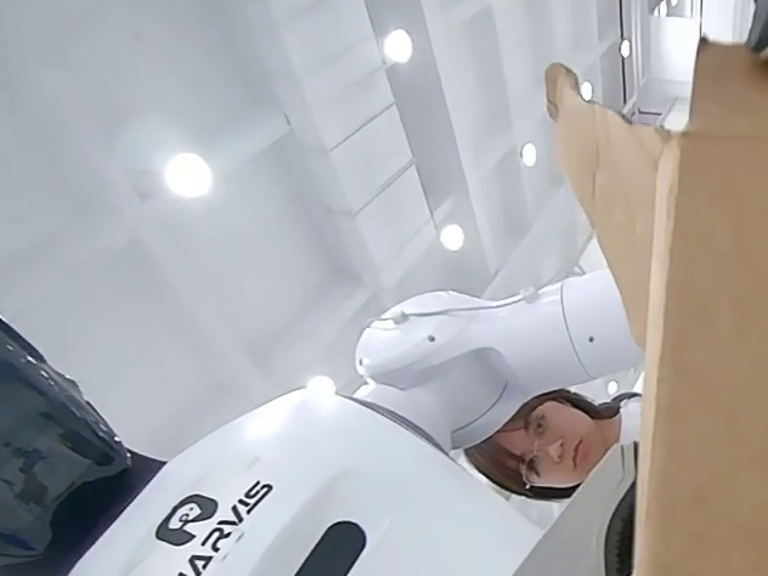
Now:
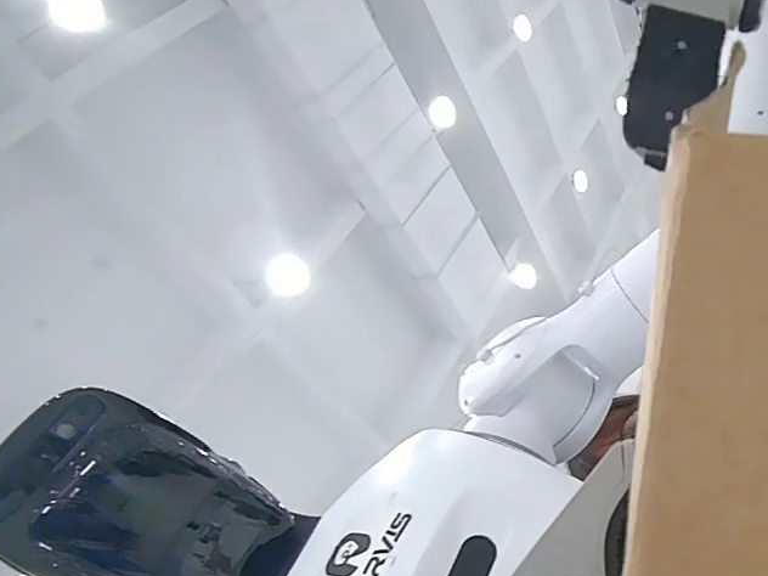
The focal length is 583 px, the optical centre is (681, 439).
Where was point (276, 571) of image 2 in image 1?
[97, 520]
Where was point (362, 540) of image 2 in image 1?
[207, 505]
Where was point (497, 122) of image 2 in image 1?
[455, 71]
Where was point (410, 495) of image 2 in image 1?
[275, 462]
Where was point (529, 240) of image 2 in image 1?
[463, 201]
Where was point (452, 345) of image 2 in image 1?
[359, 290]
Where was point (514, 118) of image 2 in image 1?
[474, 72]
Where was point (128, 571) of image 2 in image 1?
out of view
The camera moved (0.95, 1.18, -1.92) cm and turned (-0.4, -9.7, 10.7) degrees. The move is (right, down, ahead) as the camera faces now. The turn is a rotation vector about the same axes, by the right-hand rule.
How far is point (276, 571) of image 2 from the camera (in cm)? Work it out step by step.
In image 1: (97, 520)
Lens distortion: too large to triangulate
Depth ≈ 48.0 cm
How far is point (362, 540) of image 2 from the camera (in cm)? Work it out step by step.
In image 1: (207, 505)
Lens distortion: too large to triangulate
Depth ≈ 36.8 cm
